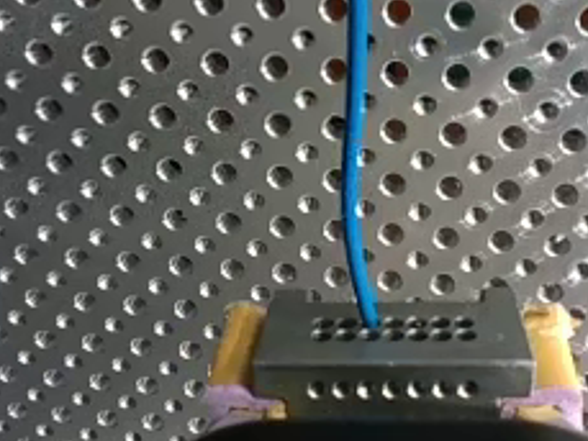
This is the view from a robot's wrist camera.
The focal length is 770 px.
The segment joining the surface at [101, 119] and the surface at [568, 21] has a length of 16 centimetres.
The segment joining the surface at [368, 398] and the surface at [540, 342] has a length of 3 centimetres.
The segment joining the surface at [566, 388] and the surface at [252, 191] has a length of 18 centimetres.
